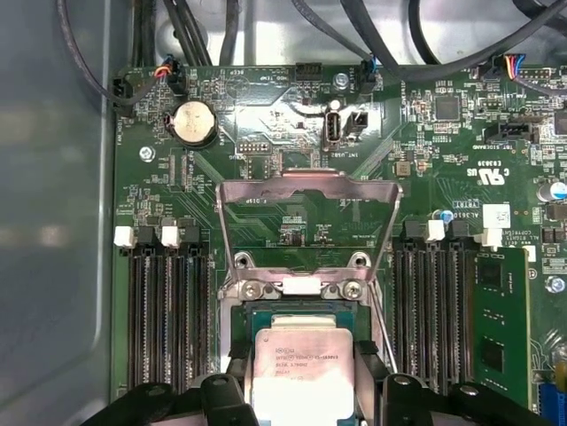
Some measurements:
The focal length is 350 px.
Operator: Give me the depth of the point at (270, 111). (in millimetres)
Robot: 171 millimetres
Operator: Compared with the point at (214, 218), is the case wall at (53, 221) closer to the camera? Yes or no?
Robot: yes
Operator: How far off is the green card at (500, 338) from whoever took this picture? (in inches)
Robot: 5.6 inches
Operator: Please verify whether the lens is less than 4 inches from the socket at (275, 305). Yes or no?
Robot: no
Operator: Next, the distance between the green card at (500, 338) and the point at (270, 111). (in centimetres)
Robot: 14.1 centimetres
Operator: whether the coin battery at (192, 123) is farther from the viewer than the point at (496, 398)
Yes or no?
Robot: yes
